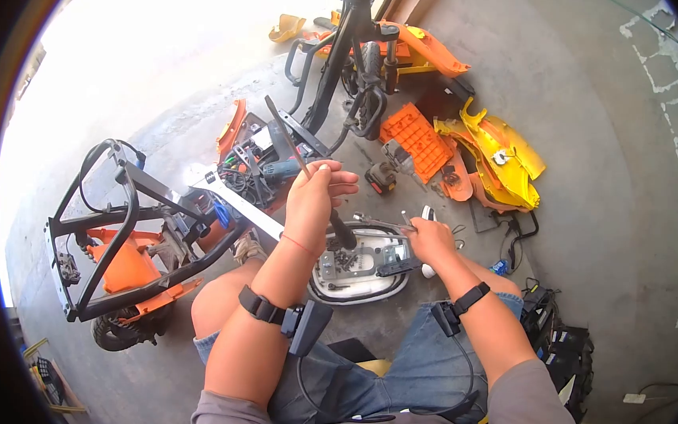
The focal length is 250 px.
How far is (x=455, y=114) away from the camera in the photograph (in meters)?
0.992

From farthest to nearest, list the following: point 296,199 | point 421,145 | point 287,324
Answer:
point 421,145, point 296,199, point 287,324

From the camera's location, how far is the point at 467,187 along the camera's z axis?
3.269 ft

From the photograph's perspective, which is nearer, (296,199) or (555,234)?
(296,199)

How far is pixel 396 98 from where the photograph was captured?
3.551 feet

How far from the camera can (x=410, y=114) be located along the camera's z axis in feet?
3.484

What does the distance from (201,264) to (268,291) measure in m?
0.371

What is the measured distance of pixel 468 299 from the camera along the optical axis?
0.336 metres

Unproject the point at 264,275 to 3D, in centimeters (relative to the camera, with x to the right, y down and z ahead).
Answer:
(-8.8, 7.3, 26.9)

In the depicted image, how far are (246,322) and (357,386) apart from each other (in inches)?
10.83

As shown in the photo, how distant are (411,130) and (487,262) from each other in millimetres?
754

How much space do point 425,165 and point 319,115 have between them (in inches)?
22.40

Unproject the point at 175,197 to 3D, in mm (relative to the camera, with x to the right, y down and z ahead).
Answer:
(-443, -40, 552)

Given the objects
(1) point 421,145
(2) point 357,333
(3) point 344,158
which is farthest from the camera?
(1) point 421,145

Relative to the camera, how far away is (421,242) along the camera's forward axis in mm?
435

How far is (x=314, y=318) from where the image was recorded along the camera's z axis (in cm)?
25.6

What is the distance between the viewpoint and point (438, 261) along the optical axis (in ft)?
1.299

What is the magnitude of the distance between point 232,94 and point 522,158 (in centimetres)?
132.4

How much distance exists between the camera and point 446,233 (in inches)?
17.16

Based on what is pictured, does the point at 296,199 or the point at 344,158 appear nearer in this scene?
the point at 296,199

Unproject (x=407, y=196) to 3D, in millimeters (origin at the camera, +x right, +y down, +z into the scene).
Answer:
(285, -66, 987)

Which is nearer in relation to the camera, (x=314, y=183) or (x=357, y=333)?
(x=314, y=183)

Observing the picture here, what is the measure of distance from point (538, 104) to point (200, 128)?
140.3cm
